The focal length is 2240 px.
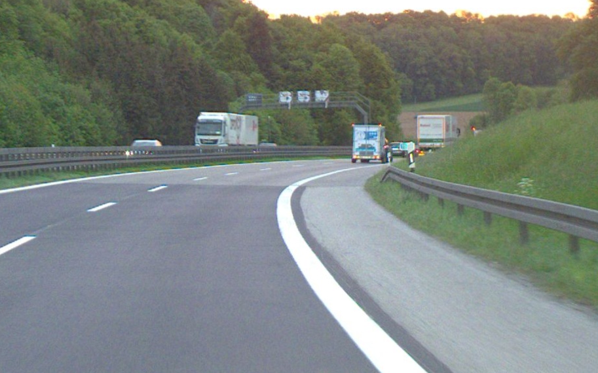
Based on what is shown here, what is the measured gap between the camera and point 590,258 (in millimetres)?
23780

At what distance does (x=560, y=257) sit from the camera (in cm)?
2578

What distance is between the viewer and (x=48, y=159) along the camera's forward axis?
7177 cm

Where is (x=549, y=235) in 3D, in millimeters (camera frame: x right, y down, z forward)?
(3151, 615, 28475)

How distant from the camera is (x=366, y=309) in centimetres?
1992

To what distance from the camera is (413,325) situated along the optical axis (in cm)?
1858

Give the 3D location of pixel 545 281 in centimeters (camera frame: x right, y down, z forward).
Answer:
(262, 100, 2403)

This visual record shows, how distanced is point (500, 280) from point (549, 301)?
345cm

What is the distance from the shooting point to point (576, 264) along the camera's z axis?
23.8 m

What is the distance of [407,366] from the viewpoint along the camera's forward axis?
49.6 ft

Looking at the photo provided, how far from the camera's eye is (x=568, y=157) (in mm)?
51904

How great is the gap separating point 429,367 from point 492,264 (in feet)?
38.2

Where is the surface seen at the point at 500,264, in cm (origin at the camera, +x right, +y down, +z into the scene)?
(239, 92, 2686)

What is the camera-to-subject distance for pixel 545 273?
24936mm
